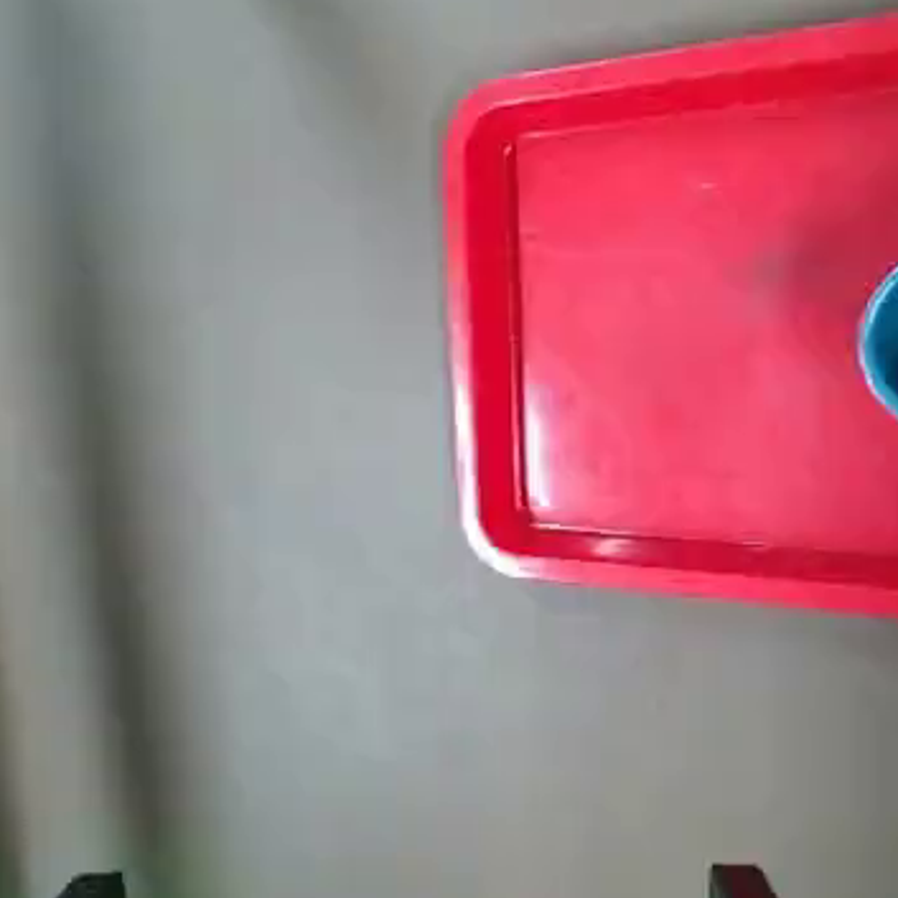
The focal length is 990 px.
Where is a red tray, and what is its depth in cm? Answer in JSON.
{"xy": [677, 222], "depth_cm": 50.0}
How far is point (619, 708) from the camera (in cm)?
57.9
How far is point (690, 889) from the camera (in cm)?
58.2
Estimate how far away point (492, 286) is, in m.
0.542
